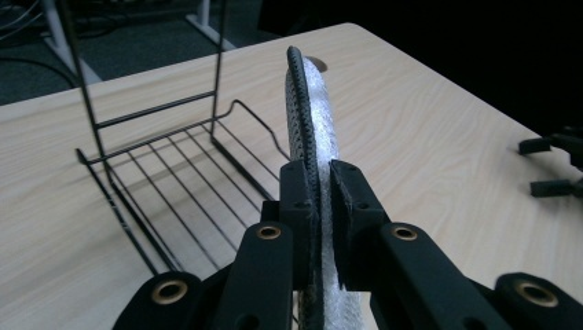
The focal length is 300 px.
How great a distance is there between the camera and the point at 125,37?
1508mm

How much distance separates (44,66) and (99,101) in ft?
4.206

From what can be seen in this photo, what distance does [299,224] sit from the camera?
79 mm

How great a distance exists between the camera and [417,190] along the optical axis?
13.95 inches

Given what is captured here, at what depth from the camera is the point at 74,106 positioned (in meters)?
0.300

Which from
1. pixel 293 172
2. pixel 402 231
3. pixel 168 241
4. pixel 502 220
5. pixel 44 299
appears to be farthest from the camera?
pixel 502 220

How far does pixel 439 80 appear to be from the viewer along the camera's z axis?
57.9 cm

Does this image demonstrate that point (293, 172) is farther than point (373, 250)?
Yes

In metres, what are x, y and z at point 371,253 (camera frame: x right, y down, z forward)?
(0.021, 0.023, 0.078)

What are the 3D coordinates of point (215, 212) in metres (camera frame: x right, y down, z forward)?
(-0.067, 0.043, 0.264)

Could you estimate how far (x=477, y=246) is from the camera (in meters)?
0.320

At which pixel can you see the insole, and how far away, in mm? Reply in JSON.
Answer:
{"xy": [312, 117], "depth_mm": 128}

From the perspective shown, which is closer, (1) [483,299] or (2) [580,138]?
(1) [483,299]

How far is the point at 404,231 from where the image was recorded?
72mm

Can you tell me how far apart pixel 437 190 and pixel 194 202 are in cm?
28.5

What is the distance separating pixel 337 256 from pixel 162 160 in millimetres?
242

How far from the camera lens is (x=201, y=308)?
0.056 meters

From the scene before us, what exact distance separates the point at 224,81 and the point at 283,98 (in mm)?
81
